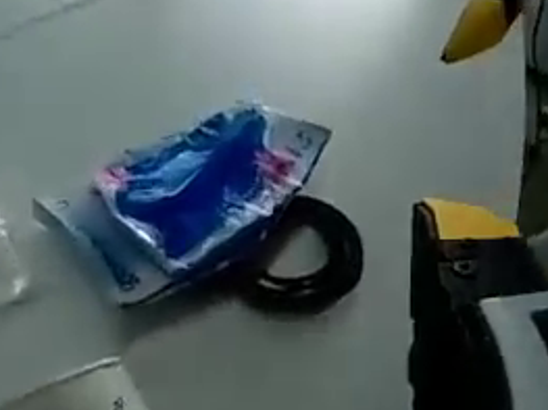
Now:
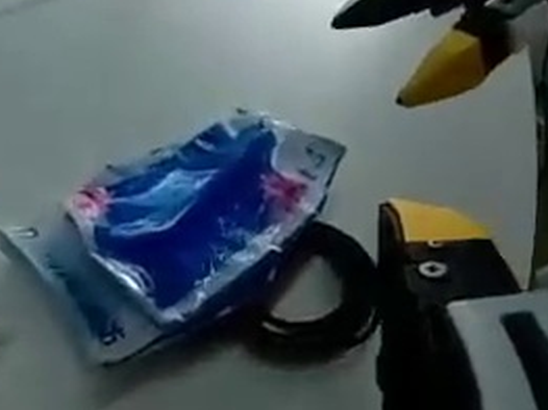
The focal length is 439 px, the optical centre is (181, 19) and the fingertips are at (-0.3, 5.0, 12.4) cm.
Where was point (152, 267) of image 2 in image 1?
[163, 227]
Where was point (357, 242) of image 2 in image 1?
[341, 212]
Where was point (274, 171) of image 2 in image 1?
[265, 150]
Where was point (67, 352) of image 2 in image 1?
[91, 298]
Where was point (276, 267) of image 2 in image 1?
[266, 229]
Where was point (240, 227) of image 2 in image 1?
[236, 195]
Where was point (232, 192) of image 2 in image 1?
[230, 166]
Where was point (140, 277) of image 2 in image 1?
[153, 232]
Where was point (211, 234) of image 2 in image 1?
[212, 200]
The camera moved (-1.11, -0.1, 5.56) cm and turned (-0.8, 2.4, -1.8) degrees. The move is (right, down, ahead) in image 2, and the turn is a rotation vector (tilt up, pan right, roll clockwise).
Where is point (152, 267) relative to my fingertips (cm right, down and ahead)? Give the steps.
Same point in image 1: (163, 227)
Lens distortion: too large to triangulate
Estimated depth: about 19.3 cm
Right of the camera: about -1.4 cm
Down from the camera: about 12.3 cm
Offset = (right, down, depth) - fingertips = (-1.4, 12.3, 19.3) - (-0.3, 5.0, 12.4) = (-1.1, 7.3, 6.9) cm
Between the fingers? no
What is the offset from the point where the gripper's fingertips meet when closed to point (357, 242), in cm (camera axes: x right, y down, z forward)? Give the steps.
Same point in image 1: (341, 212)
Lens distortion: too large to triangulate
Estimated depth: about 25.6 cm
Right of the camera: about 12.1 cm
Down from the camera: about 15.3 cm
Offset = (right, down, depth) - fingertips = (12.1, 15.3, 25.6) - (-0.3, 5.0, 12.4) = (12.4, 10.3, 13.2) cm
Between the fingers? no
